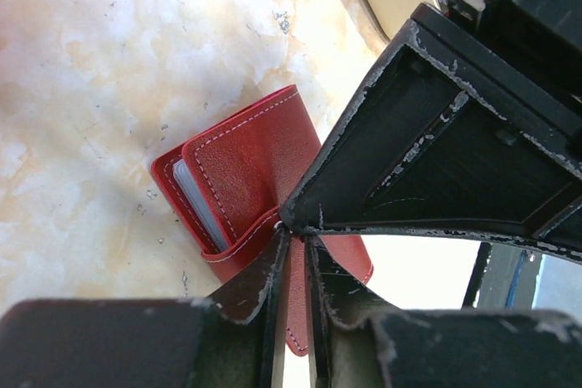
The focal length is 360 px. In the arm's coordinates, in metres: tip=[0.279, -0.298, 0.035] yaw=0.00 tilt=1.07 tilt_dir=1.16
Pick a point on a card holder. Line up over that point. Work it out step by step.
Card holder: at (248, 164)
Spot straight below the gripper: (294, 239)
Error right in the picture: about -0.022 m
Error up in the picture: about 0.029 m
Picture right, in the arm's axes = (cos(yaw), sin(yaw)) = (cos(0.00), sin(0.00)) = (1.000, 0.000)
Picture up, in the arm's axes = (-sin(yaw), cos(yaw)) = (0.000, 1.000)
Move = error right * picture right + error up * picture up = -0.022 * (1.000, 0.000) + 0.029 * (0.000, 1.000) = (-0.022, 0.029) m
New position = tip + move = (0.279, -0.298) + (-0.022, 0.029) = (0.257, -0.269) m
Distance to move = sqrt((-0.022)^2 + 0.029^2) = 0.036 m
Lined up before moving (within 0.02 m)? 0.036 >= 0.02, so no
